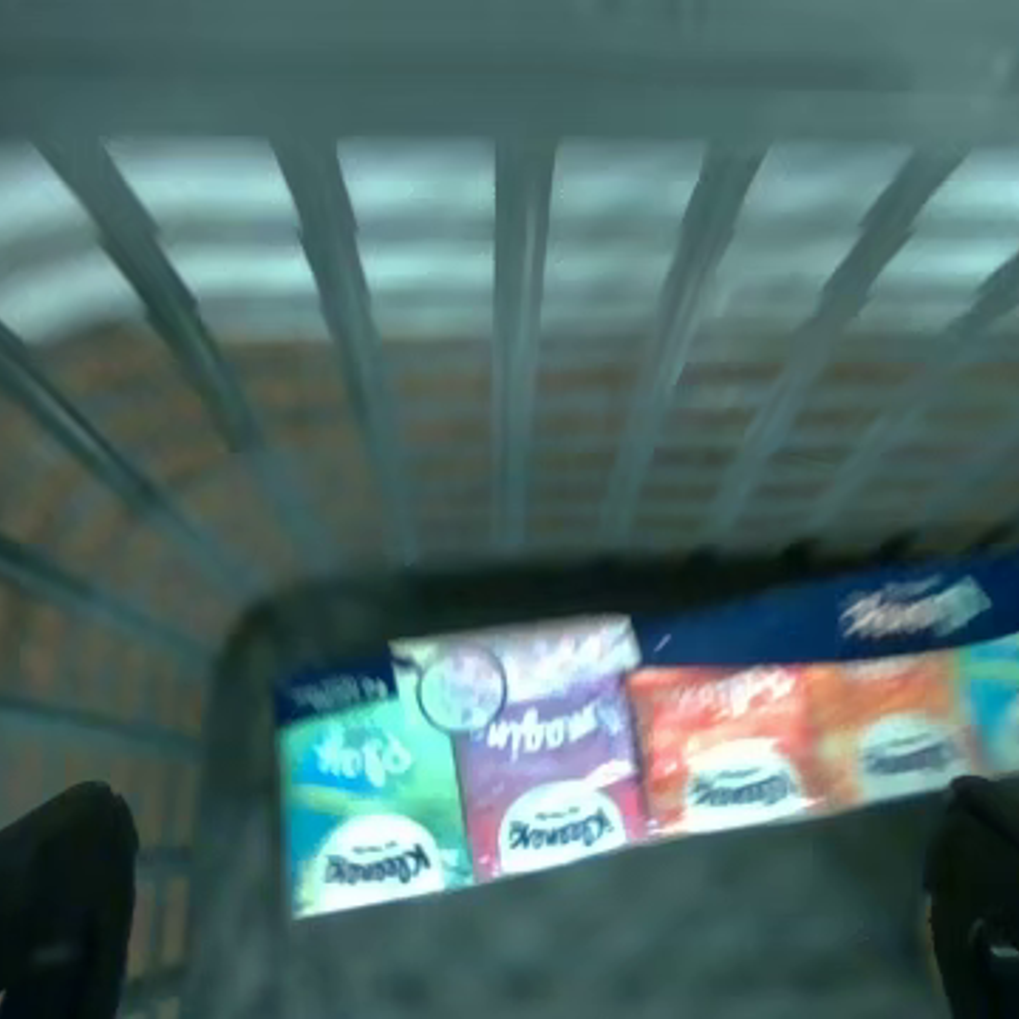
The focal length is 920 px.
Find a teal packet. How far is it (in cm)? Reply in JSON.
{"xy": [377, 847], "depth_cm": 26.7}
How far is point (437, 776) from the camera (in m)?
0.27
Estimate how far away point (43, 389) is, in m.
0.20
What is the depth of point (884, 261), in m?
0.19
